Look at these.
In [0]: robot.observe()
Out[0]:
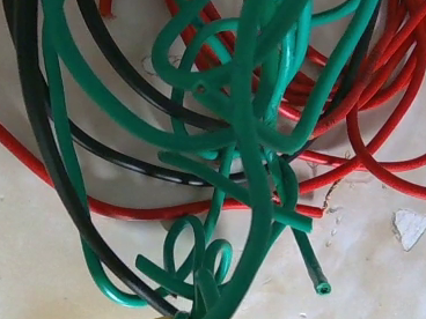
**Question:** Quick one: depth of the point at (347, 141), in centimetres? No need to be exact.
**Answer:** 15cm.

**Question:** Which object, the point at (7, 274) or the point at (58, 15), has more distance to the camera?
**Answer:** The point at (7, 274).

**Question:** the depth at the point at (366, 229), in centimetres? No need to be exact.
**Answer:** 14cm.

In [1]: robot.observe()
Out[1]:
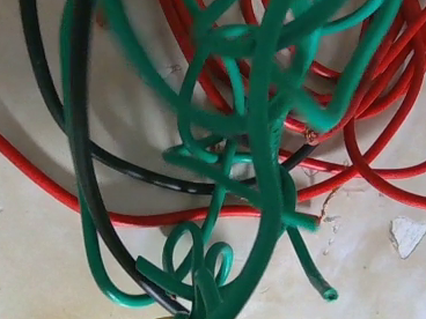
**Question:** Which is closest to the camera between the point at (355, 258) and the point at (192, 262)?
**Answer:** The point at (192, 262).

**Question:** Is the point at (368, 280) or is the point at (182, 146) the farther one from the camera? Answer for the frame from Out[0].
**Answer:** The point at (368, 280).

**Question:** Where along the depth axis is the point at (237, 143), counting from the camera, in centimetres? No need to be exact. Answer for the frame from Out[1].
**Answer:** 12cm.

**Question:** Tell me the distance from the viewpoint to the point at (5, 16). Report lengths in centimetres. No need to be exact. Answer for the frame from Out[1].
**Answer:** 12cm.

